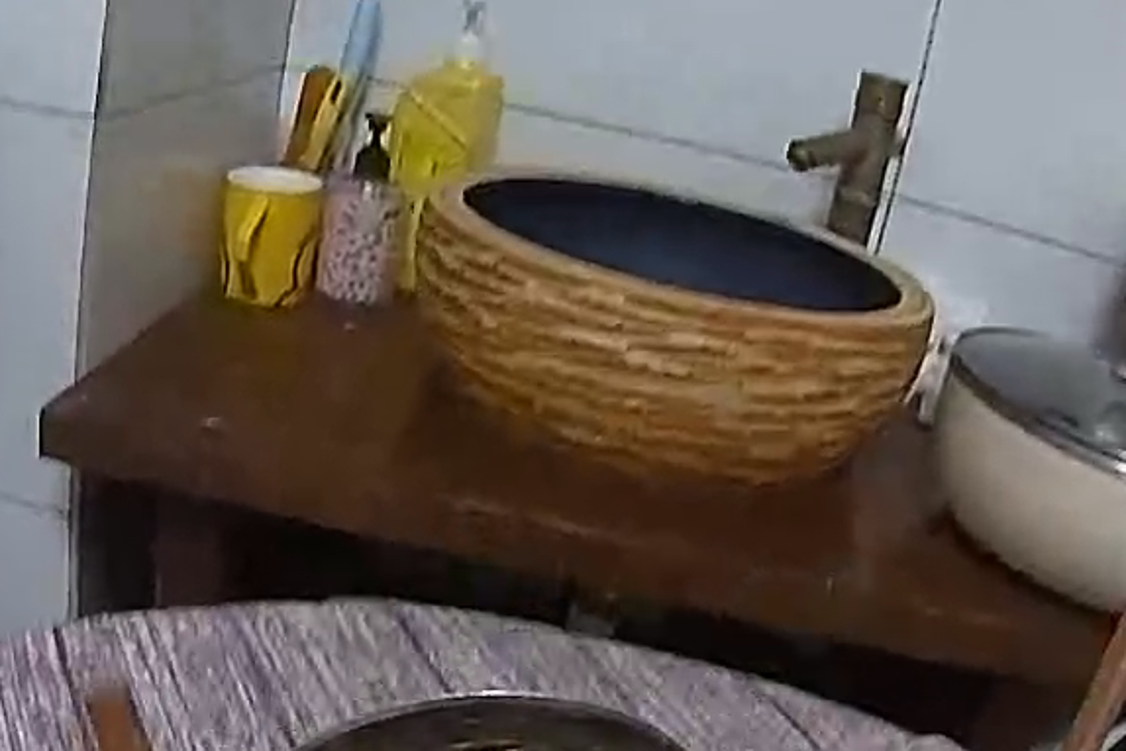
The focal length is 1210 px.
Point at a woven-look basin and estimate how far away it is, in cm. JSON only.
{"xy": [665, 336], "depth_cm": 70.6}
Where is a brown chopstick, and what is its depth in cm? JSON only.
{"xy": [120, 742], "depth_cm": 15.5}
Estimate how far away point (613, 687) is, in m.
0.58
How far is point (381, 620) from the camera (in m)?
0.59
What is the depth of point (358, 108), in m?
1.06
